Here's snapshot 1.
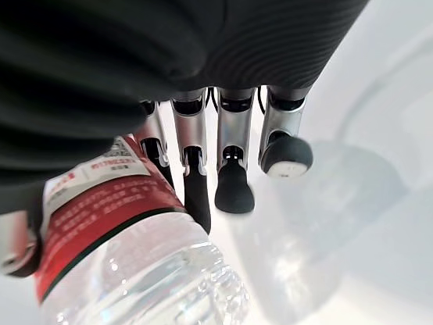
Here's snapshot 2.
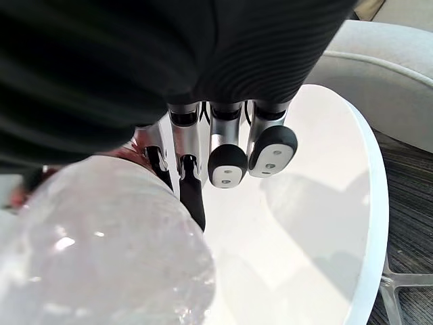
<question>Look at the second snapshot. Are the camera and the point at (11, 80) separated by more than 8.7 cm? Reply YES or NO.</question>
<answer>NO</answer>
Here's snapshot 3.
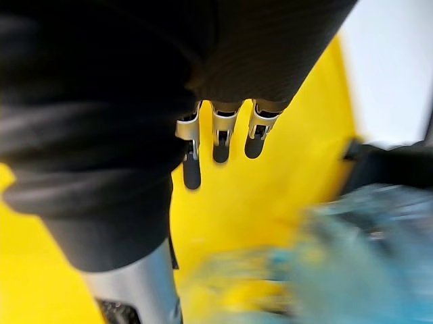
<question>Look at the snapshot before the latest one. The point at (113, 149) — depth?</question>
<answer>From the look of it, the point at (113, 149) is 7.7 cm from the camera.</answer>
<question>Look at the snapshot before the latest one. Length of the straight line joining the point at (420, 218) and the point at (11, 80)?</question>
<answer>As the crow flies, the point at (420, 218) to the point at (11, 80) is 82.7 cm.</answer>
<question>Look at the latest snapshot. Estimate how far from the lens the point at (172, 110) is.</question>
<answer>The camera sees the point at (172, 110) at a depth of 5.3 cm.</answer>
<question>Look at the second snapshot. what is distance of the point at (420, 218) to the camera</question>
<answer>Seen from the camera, the point at (420, 218) lies at a depth of 56.0 cm.</answer>
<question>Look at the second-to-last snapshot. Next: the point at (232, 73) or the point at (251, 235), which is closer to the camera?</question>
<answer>In the comparison between the point at (232, 73) and the point at (251, 235), the closer to the camera is the point at (232, 73).</answer>
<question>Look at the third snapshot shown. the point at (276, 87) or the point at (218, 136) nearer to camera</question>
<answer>Checking the point at (276, 87) against the point at (218, 136), the one with less depth is the point at (276, 87).</answer>
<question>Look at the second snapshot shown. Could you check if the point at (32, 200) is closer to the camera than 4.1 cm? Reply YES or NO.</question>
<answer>NO</answer>
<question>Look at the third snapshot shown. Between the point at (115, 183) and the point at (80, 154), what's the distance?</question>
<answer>Between the point at (115, 183) and the point at (80, 154), the distance is 0.9 cm.</answer>
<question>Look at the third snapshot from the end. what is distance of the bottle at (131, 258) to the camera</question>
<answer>Along the camera's viewing axis, the bottle at (131, 258) is 7.5 cm out.</answer>
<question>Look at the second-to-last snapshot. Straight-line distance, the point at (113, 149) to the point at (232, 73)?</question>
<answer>The distance separating the point at (113, 149) and the point at (232, 73) is roughly 5.1 cm.</answer>
